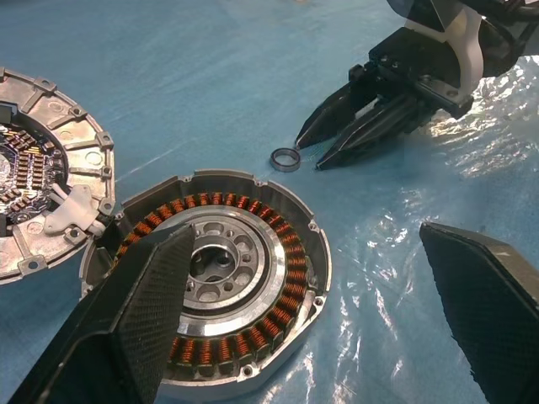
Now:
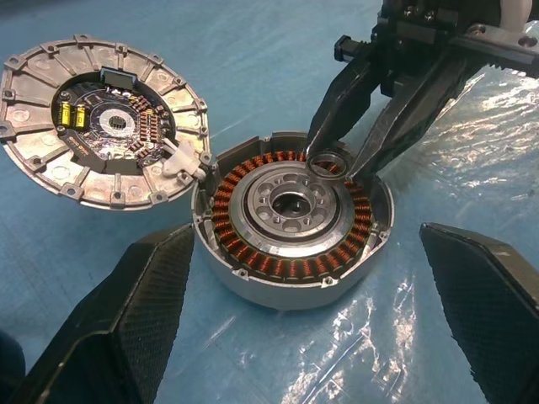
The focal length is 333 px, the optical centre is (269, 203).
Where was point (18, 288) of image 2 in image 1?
out of view
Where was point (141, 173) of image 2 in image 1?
[10, 234]
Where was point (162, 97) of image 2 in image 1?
[53, 131]
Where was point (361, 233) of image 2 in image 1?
[294, 297]
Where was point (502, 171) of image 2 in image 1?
[452, 204]
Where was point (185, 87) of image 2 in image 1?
[86, 118]
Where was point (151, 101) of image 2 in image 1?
[37, 137]
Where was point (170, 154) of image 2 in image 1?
[57, 204]
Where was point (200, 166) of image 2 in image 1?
[97, 217]
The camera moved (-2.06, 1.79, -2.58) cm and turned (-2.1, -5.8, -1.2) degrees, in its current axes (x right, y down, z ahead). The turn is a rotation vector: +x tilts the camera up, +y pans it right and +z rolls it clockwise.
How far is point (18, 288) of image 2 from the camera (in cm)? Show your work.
Match in image 1: out of view, so can't triangulate
Estimated depth ≈ 16.2 cm
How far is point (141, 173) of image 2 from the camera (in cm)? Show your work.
Match in image 1: (10, 234)
Lens distortion: too large to triangulate
Estimated depth ≈ 15.0 cm
